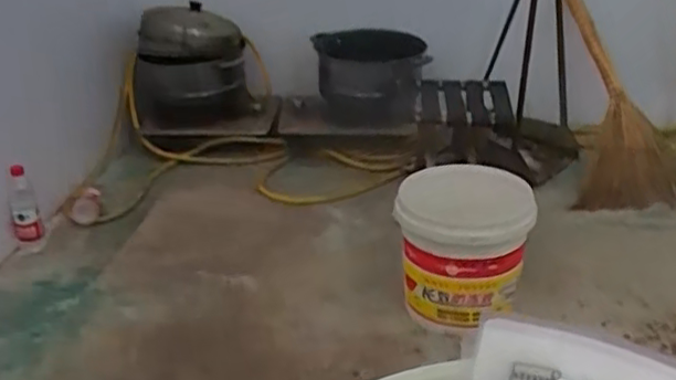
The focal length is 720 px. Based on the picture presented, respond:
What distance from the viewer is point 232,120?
201.7 cm

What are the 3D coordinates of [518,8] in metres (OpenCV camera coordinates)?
(0.483, -0.486, 1.920)

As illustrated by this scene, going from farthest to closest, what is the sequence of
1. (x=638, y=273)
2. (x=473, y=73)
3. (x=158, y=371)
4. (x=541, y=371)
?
(x=473, y=73) > (x=638, y=273) > (x=158, y=371) > (x=541, y=371)

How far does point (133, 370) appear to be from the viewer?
1.28 meters

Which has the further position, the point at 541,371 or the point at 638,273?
the point at 638,273

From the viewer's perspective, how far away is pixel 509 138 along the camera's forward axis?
1.84 meters

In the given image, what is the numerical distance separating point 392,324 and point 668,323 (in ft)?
1.71

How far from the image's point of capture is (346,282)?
1.54m

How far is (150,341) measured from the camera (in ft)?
4.33

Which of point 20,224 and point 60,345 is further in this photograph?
point 20,224

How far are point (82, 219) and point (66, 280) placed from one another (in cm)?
23.0

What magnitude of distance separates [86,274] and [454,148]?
95.8cm

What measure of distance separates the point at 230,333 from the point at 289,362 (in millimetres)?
125

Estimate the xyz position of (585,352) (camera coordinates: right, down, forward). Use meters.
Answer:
(0.218, 0.143, 0.631)

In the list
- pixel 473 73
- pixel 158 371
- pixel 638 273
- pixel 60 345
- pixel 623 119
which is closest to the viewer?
pixel 158 371

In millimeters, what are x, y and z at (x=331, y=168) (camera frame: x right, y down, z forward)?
(-17, -62, 2063)

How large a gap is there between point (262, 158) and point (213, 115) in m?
0.18

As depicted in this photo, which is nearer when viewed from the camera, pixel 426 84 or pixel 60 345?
pixel 60 345

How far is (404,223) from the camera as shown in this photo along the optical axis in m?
1.36

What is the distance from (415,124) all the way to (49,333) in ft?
3.12

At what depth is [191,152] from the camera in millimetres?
2093

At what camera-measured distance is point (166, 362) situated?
4.142 ft

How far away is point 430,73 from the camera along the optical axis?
2057 millimetres
